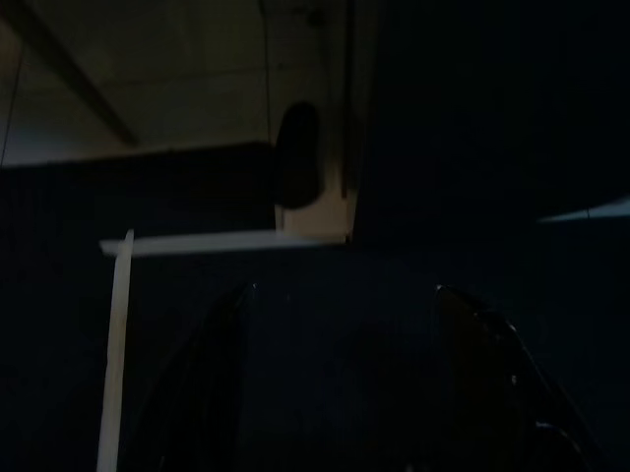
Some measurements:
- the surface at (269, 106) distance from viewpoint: 76.8 cm
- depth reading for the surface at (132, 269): 63.5 cm
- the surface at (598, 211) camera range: 64.2 cm
